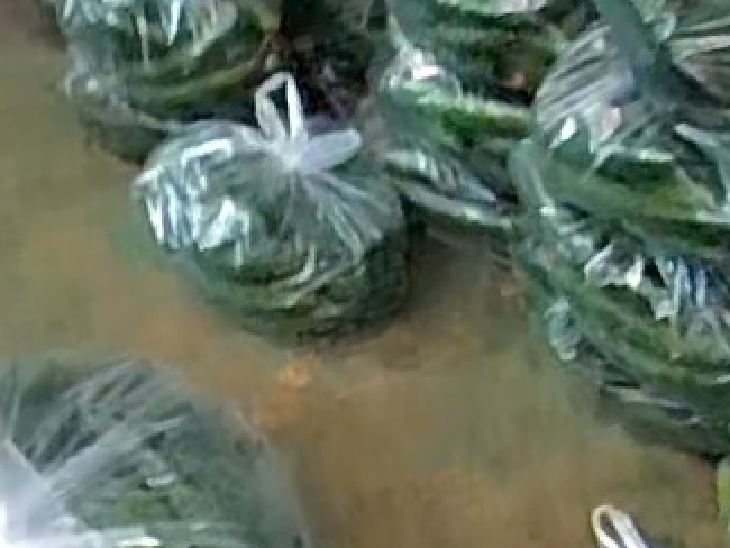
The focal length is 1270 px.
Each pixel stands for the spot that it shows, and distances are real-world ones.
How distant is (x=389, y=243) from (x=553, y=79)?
269mm

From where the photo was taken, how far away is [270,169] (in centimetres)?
141.2

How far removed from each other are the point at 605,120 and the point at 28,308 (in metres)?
0.633

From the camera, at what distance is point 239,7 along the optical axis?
1.495 m

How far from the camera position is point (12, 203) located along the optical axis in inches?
58.49

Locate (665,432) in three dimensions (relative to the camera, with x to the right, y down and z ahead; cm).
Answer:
(30.6, 16.1, 130.0)

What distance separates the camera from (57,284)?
1387 mm

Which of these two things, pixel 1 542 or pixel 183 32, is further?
pixel 183 32

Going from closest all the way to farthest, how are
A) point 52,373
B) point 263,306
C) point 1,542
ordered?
1. point 1,542
2. point 52,373
3. point 263,306

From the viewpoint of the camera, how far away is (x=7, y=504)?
57.9 cm

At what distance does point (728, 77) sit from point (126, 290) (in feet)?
2.296

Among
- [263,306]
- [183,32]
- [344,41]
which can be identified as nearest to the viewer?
[263,306]

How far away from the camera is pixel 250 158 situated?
1419 mm

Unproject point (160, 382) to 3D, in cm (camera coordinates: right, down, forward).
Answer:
(-10.9, 5.8, 67.2)

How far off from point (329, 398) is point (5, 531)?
0.838 meters

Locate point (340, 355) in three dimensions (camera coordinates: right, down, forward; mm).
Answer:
(-27, 90, 1392)

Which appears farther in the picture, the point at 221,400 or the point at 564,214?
the point at 221,400

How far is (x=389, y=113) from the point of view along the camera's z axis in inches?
59.29

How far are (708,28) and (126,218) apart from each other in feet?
2.562

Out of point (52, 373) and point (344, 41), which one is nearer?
point (52, 373)

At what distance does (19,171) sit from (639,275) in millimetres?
790

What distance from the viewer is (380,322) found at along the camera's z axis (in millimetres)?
1398

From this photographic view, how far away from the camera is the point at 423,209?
4.907 feet
